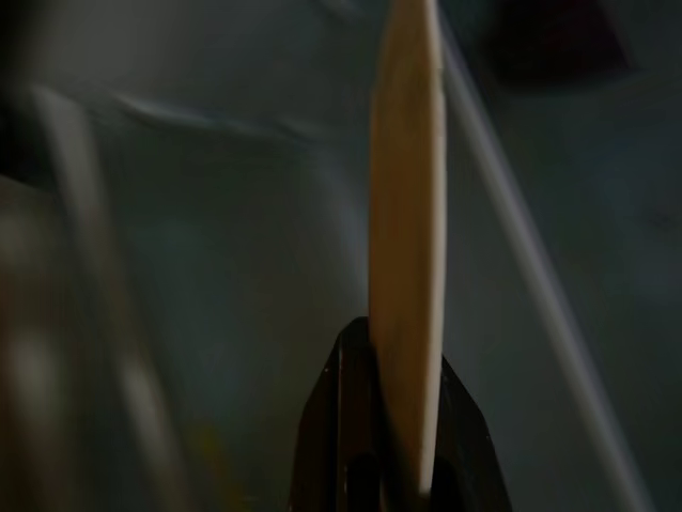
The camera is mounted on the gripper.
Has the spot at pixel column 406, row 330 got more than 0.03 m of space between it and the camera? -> yes
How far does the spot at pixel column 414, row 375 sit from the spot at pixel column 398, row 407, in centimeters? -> 0.8 cm
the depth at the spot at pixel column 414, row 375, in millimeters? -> 64 mm
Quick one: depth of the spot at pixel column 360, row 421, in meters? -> 0.069 m
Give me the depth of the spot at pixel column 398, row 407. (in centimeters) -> 6.9 cm
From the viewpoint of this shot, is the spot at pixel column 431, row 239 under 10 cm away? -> yes
